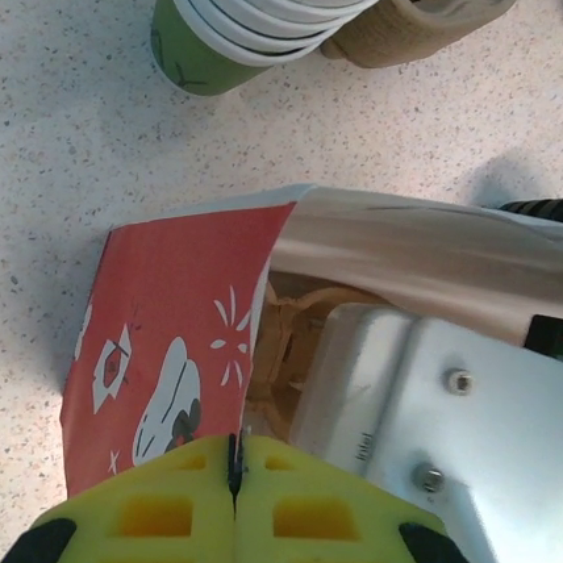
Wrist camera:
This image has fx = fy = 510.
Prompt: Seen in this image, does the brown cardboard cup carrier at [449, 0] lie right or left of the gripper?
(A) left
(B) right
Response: B

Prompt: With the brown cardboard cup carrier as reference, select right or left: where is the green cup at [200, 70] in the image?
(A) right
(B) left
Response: B

